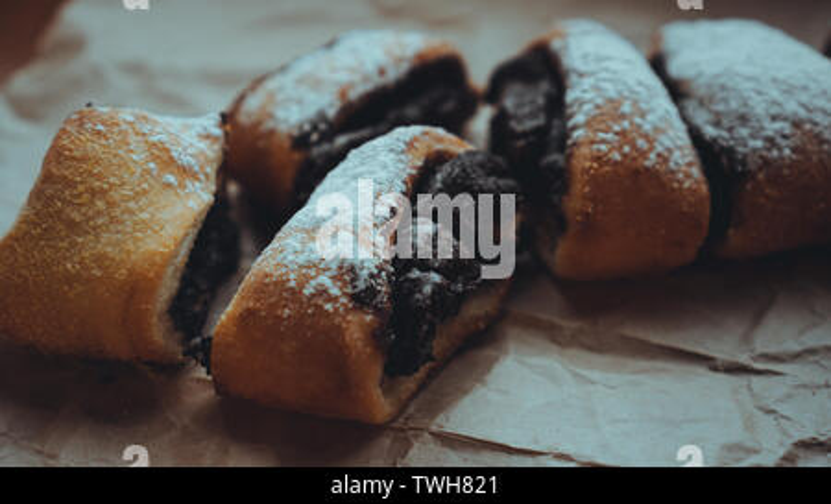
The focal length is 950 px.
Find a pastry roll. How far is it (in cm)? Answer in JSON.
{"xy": [362, 292], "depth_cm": 17.6}
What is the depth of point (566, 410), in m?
0.187
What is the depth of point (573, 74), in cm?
21.2
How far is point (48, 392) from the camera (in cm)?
19.1
